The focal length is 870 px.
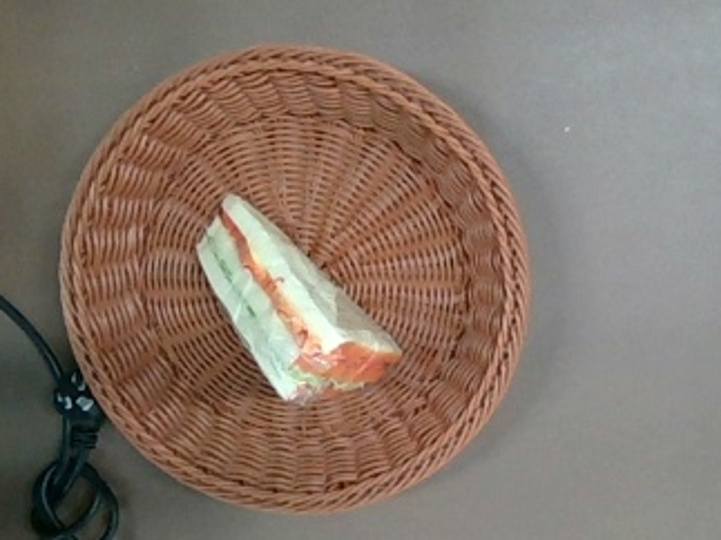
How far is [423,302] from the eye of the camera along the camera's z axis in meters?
0.581

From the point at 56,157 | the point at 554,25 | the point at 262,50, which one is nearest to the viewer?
the point at 262,50

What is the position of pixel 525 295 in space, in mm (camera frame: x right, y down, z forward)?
(103, 16, 533)

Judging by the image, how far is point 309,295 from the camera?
49.8cm

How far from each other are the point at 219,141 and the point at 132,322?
133mm

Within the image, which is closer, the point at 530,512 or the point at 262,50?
the point at 262,50

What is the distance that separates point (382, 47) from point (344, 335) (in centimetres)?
20.7

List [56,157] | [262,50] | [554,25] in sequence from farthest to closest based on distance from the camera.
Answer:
[56,157], [554,25], [262,50]

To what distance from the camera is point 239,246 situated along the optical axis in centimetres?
54.4

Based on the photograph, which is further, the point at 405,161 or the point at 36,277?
the point at 36,277

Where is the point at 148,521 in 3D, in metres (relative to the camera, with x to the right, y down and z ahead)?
(-0.153, 0.183, 0.632)

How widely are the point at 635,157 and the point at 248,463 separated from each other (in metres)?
0.331

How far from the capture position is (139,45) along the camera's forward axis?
1.960 ft

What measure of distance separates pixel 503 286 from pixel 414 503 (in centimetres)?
18.2

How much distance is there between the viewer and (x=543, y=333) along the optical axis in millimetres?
592

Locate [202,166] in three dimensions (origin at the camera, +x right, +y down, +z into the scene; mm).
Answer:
(-101, -66, 586)

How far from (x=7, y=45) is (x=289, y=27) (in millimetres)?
184

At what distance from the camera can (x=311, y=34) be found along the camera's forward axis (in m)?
0.586

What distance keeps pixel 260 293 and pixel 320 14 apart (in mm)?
194

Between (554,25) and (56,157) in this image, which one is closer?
(554,25)

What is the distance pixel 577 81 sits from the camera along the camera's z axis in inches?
22.54

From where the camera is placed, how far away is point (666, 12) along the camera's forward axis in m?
0.563

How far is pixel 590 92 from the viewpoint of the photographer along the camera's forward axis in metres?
0.573
